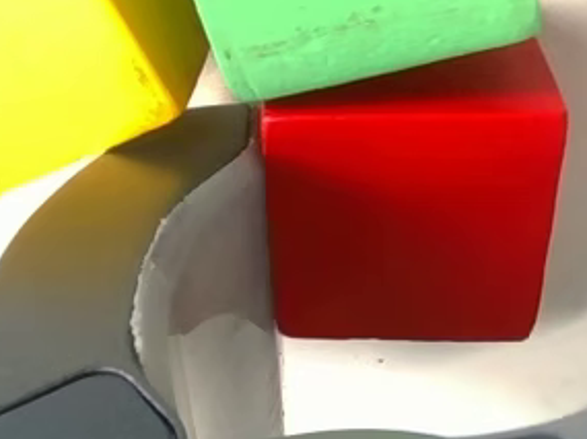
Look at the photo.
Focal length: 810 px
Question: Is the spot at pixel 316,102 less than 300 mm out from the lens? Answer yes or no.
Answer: Yes.

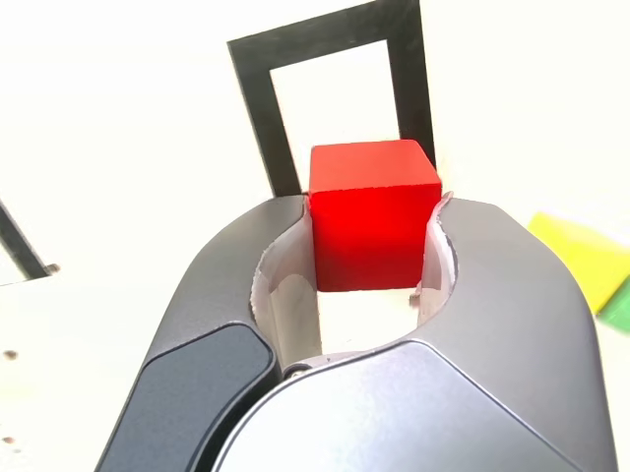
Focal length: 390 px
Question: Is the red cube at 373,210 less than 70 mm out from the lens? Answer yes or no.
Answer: No.

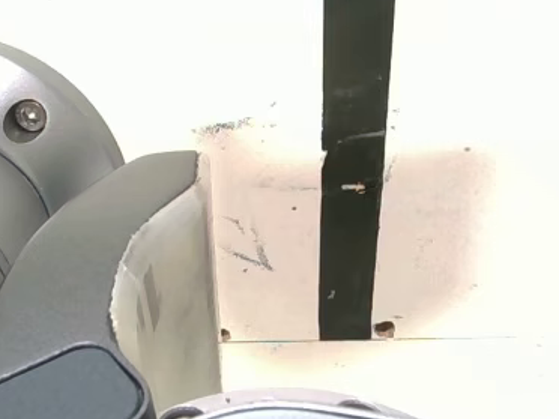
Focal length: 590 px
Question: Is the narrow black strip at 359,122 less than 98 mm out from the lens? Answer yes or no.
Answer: No.

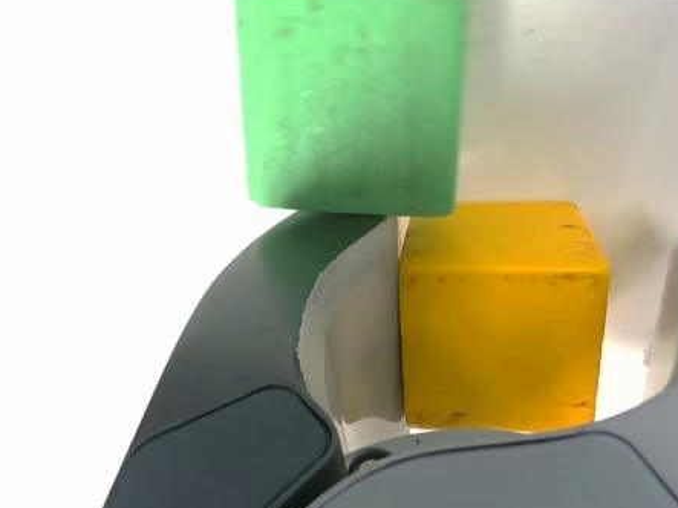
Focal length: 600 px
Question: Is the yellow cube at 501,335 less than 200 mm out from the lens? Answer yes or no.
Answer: Yes.

